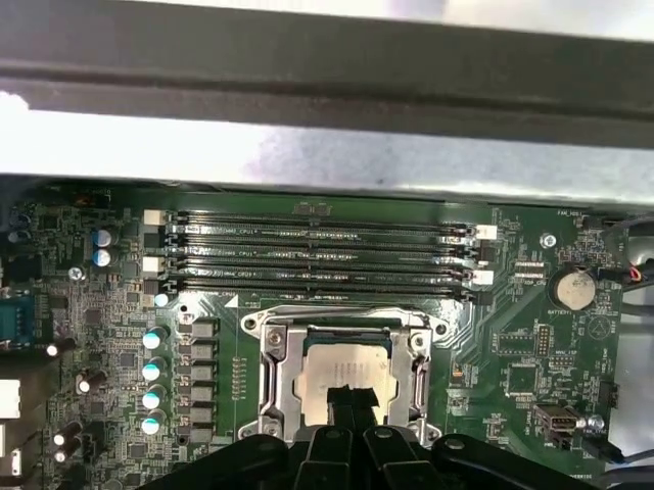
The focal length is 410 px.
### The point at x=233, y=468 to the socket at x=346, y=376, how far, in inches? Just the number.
4.1

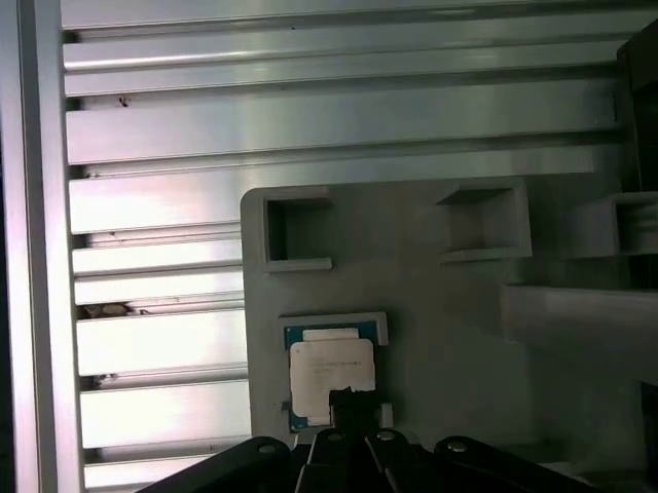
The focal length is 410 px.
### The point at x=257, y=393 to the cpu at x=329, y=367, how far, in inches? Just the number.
1.8

